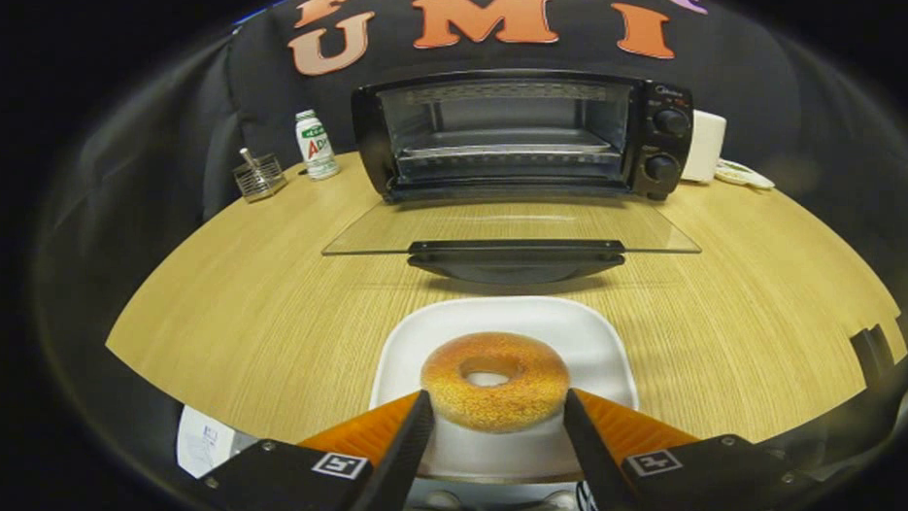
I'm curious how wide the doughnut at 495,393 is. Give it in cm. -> Around 7 cm, I'd say.
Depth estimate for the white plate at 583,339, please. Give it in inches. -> Around 7 in.
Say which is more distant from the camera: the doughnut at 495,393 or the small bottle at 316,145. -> The small bottle is further away.
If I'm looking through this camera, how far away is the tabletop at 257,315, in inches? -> I'd say 9 in.
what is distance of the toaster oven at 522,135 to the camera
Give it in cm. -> I'd estimate 39 cm.
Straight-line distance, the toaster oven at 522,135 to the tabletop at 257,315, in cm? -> 40 cm
